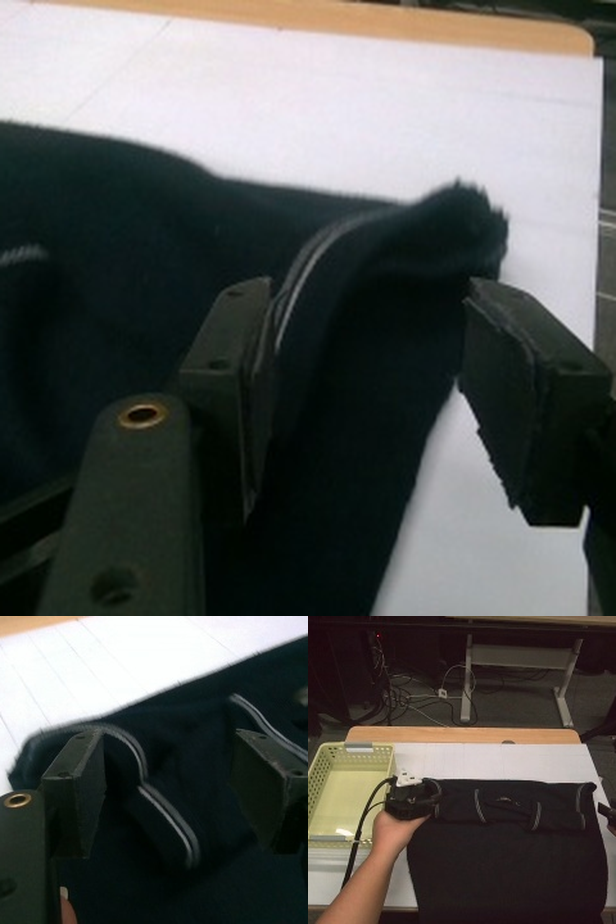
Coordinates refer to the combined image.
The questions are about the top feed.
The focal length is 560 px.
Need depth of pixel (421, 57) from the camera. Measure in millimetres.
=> ~340 millimetres
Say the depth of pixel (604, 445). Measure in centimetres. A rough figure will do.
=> ~7 centimetres
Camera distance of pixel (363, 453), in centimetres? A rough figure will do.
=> ~18 centimetres
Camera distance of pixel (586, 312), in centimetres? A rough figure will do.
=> ~21 centimetres
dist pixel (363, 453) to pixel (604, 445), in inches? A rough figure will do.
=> ~4 inches
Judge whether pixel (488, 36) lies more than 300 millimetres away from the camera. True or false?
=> True
